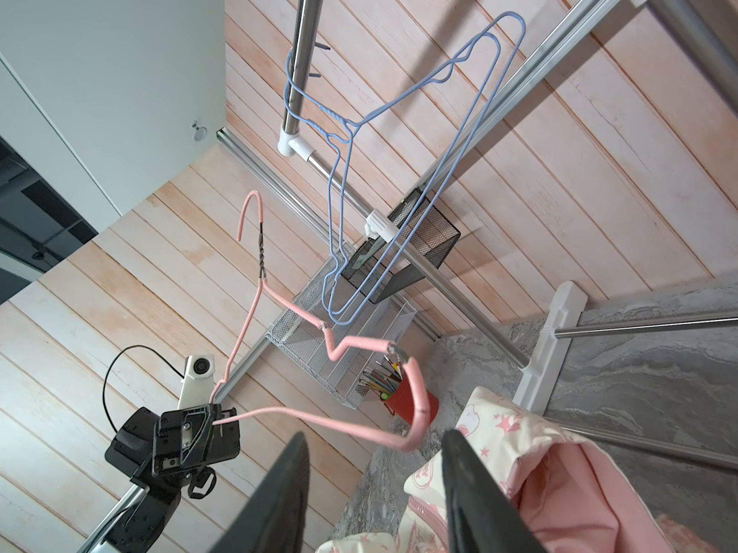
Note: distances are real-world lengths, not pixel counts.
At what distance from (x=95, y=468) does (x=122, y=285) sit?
1.330 feet

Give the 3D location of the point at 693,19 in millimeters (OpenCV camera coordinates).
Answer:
(169, -124, 153)

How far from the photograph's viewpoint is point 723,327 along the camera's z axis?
355 mm

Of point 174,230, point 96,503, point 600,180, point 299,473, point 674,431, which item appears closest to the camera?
point 299,473

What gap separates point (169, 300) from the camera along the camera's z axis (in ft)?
2.827

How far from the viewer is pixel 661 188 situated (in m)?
0.409

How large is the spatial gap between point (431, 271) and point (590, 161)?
27.7cm

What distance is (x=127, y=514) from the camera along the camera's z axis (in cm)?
43.2

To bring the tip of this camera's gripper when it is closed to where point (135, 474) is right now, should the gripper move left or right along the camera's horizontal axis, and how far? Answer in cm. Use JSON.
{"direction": "left", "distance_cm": 30.4}

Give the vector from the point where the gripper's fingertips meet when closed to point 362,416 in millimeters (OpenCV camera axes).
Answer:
(-22, 338, 827)

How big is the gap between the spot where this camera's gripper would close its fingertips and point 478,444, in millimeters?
212

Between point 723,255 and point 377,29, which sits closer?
point 723,255

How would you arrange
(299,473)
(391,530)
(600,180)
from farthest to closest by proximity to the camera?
(391,530), (600,180), (299,473)

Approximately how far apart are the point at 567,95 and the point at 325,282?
66.4cm

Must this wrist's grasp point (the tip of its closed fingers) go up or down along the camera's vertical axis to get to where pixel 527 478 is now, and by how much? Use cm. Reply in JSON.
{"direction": "down", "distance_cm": 9.2}

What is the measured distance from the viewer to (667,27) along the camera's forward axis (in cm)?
16.2

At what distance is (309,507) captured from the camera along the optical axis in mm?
825

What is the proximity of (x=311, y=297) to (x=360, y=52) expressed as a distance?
1.848 ft

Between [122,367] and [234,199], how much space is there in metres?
0.512

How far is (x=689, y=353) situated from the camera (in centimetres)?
37.0

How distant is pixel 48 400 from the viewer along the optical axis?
2.448 ft

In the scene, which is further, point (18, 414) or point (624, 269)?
point (18, 414)

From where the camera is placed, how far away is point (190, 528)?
0.781 metres

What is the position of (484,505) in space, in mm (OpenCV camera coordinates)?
(24, 45, 65)

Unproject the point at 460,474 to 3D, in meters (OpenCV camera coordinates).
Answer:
(0.023, 0.046, 0.077)

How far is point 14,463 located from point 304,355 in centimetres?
64.6
